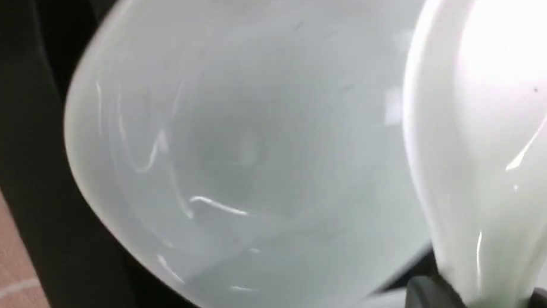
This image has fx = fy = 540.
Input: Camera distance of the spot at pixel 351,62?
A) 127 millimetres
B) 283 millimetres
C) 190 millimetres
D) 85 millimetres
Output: C
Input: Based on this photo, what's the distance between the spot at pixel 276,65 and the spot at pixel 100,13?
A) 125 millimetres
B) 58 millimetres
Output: B
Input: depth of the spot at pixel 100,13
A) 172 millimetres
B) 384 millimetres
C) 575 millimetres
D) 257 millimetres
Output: A
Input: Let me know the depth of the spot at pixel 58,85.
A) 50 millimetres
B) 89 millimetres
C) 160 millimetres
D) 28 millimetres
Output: C
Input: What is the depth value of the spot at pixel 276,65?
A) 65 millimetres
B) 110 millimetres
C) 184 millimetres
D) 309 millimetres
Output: C
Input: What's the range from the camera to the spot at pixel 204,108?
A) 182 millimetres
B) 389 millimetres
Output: A
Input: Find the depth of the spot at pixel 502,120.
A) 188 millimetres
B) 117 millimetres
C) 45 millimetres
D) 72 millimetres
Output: B
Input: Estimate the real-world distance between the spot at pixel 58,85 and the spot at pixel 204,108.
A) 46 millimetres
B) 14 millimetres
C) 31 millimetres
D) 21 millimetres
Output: A
